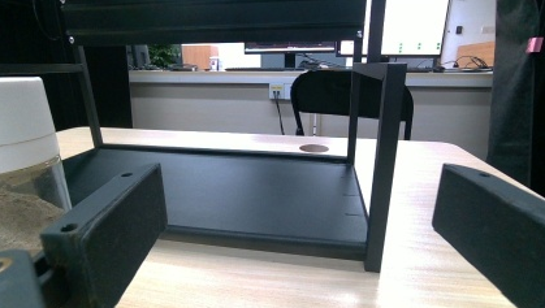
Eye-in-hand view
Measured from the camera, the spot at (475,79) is 1.37 metres away.
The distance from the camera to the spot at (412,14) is 1.59 metres.
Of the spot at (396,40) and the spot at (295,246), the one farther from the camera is the spot at (396,40).
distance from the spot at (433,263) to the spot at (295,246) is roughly 0.10 metres
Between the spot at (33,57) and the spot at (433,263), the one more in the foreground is the spot at (433,263).
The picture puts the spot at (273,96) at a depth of 1.58 metres.
